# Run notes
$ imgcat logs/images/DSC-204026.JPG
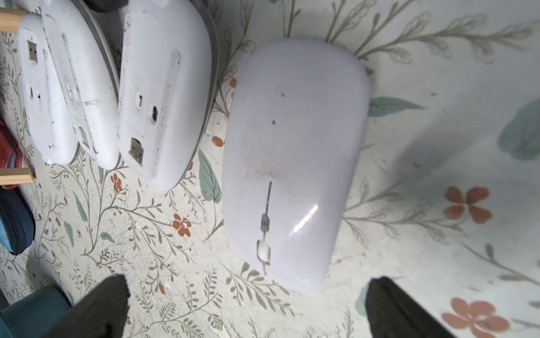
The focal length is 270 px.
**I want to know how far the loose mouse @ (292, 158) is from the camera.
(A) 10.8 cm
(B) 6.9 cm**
A

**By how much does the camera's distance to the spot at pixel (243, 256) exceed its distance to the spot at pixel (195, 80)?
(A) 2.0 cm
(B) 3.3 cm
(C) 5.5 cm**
B

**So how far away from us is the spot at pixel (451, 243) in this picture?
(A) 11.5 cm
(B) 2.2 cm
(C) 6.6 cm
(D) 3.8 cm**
A

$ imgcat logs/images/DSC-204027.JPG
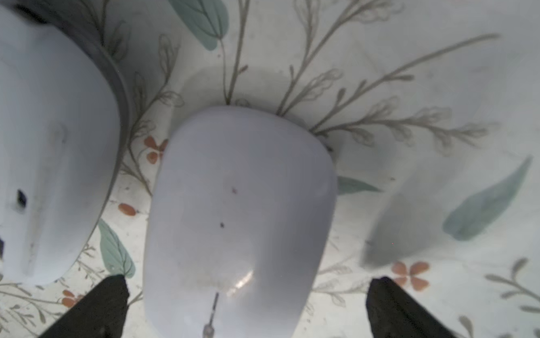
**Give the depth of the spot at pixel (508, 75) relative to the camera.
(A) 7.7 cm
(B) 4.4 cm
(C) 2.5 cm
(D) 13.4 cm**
A

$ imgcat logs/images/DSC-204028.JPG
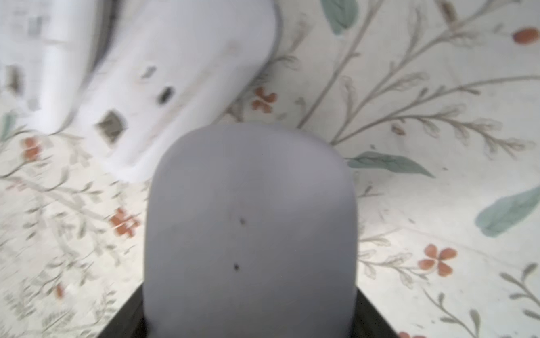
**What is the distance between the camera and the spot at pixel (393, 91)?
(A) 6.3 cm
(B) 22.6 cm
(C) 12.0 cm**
C

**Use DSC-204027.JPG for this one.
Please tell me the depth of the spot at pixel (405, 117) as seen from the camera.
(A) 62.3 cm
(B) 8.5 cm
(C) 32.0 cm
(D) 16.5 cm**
B

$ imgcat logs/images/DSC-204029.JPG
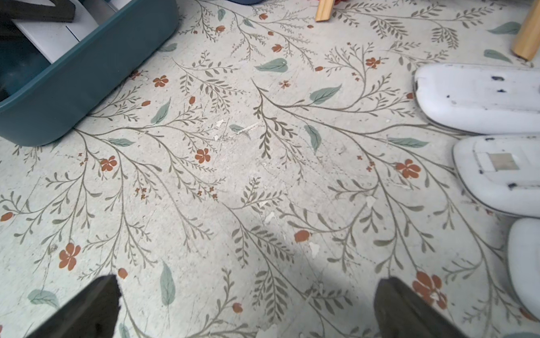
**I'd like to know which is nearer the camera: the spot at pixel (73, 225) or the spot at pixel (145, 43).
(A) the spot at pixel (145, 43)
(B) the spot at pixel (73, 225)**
B

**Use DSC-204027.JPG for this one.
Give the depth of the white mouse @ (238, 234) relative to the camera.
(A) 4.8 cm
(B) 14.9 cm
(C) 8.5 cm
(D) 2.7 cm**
C

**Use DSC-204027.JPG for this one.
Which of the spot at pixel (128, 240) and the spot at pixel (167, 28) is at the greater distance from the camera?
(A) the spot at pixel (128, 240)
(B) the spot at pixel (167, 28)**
A

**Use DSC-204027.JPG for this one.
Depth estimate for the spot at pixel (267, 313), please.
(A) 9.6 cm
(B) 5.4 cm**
A

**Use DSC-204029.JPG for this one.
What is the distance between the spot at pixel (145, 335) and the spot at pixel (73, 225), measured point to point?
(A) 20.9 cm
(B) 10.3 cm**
B

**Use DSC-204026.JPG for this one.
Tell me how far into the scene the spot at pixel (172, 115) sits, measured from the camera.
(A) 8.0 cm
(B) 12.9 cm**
B

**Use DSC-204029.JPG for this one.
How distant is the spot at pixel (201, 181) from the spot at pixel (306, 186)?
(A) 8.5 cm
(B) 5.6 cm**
A

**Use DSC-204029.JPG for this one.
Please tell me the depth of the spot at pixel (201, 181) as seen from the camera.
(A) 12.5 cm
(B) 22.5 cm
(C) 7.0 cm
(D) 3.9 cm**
B

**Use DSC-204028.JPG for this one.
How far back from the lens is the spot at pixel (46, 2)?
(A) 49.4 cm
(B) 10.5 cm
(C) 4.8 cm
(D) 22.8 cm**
B

